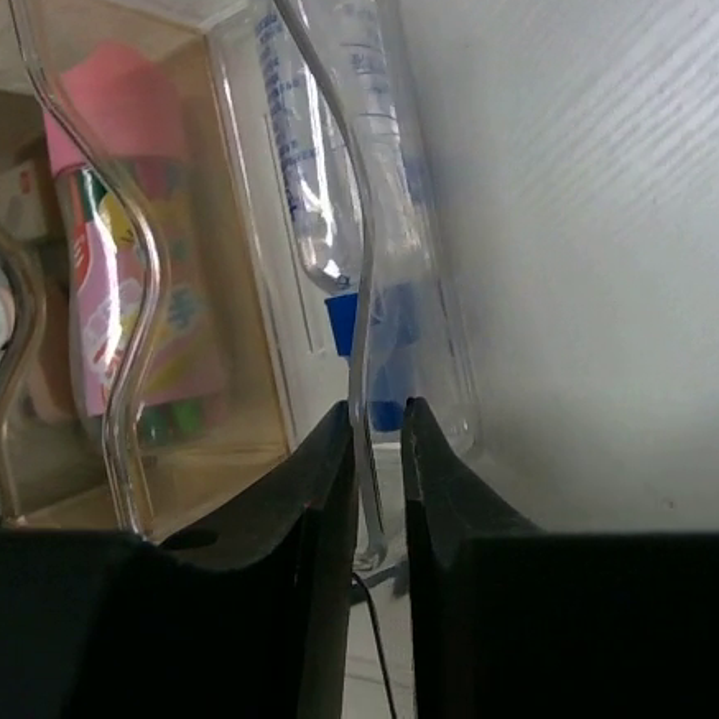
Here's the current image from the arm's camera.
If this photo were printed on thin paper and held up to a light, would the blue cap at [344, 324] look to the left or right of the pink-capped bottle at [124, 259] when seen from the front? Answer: right
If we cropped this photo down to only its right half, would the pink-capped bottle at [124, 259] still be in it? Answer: no
